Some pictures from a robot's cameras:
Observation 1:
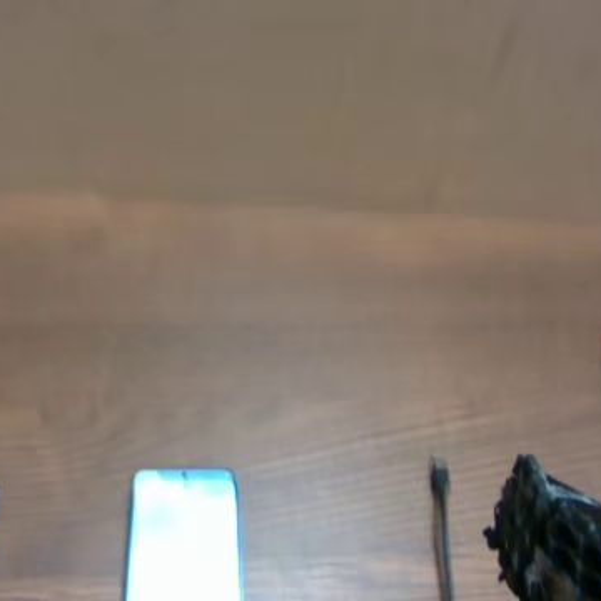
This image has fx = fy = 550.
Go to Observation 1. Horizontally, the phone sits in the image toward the left.
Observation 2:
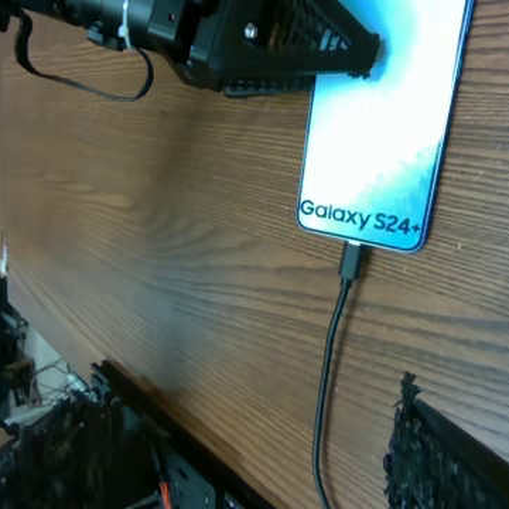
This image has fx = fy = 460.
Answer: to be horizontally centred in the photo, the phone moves left.
